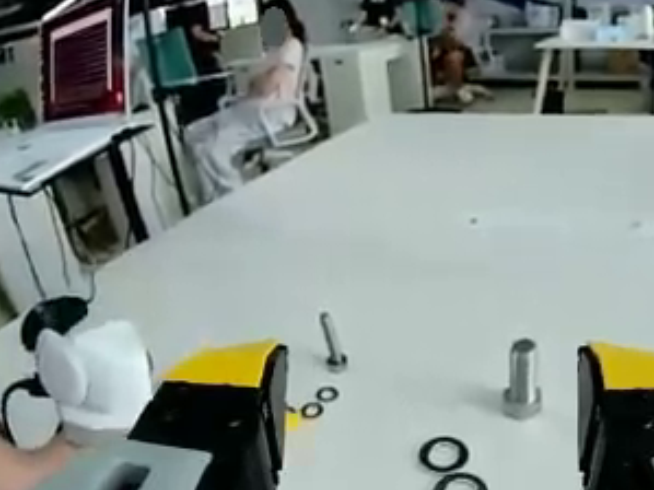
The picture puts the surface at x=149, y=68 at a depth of one hundred ninety-seven centimetres.
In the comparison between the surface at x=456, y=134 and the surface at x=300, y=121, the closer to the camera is the surface at x=456, y=134.
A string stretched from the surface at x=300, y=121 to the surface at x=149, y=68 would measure one hundred thirty centimetres.
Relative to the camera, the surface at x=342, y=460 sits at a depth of thirty centimetres.
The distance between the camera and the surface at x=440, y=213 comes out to sixty-two centimetres.
